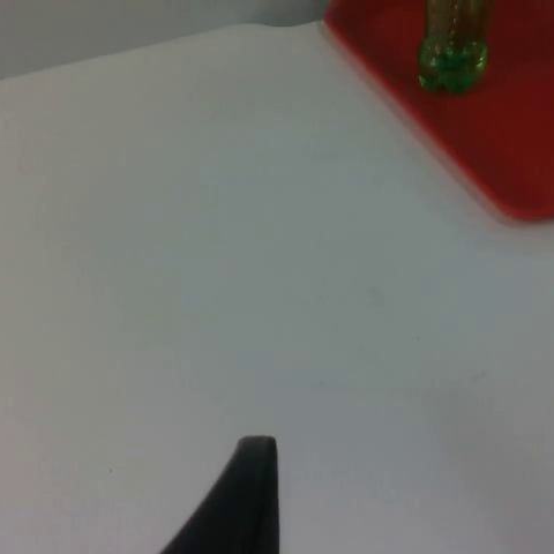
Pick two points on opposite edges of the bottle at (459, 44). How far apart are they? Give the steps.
Actual span ≈ 5.5 cm
Edge pixels: (422, 42), (485, 47)
Span in the image = sqrt((485 - 422)^2 + (47 - 42)^2) = 63 px
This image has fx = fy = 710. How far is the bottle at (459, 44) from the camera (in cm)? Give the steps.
Depth = focal length * actual span / span in the image = 710 * 5.5 / 63 = 62.0 cm
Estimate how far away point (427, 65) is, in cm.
63.4
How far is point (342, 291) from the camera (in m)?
0.51
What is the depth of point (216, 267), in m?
0.53
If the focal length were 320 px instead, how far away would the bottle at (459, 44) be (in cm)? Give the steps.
Depth = focal length * actual span / span in the image = 320 * 5.5 / 63 = 27.9 cm
